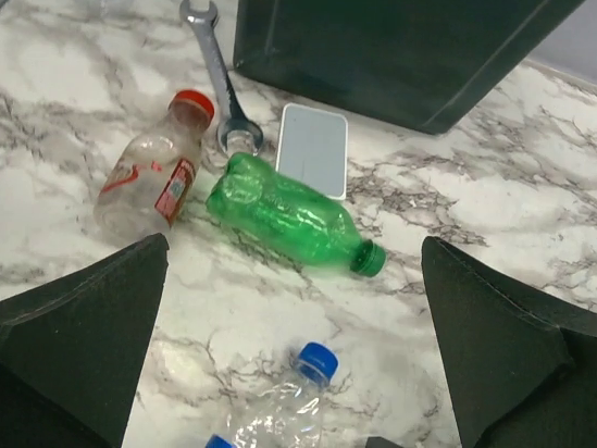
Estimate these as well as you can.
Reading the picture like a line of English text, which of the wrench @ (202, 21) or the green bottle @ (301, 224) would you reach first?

the wrench

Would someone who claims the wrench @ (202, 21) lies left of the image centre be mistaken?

no

